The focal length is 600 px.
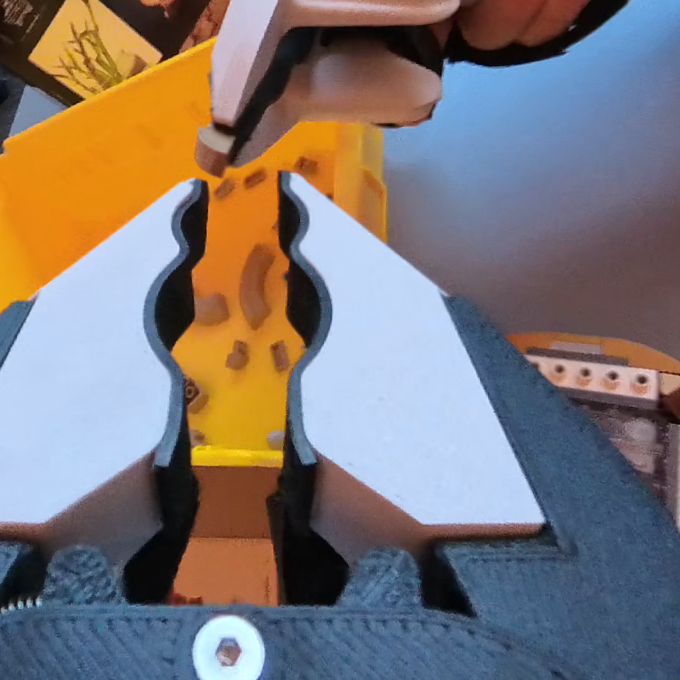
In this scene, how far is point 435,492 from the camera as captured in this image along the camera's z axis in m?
0.073

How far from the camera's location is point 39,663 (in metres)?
0.052

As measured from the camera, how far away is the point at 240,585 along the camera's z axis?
31.6 cm

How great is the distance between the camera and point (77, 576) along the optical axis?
60 millimetres

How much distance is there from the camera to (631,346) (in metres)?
0.222

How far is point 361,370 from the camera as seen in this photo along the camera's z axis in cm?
8.5

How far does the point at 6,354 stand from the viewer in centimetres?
8.0
